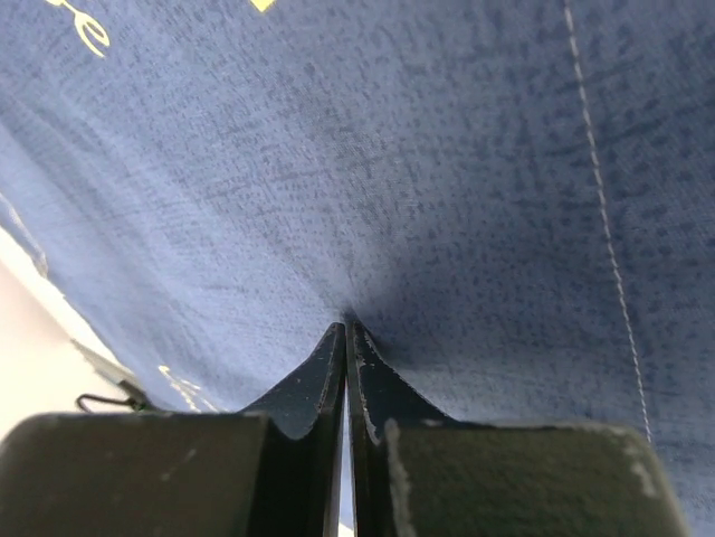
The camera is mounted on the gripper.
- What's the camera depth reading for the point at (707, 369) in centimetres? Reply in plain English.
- Roughly 7.8 cm from the viewpoint.
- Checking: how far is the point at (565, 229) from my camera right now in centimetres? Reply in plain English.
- 7.9 cm, roughly.
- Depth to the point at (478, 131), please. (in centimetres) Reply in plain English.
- 7.7 cm.
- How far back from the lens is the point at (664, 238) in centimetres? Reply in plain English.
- I'd say 6.9 cm.
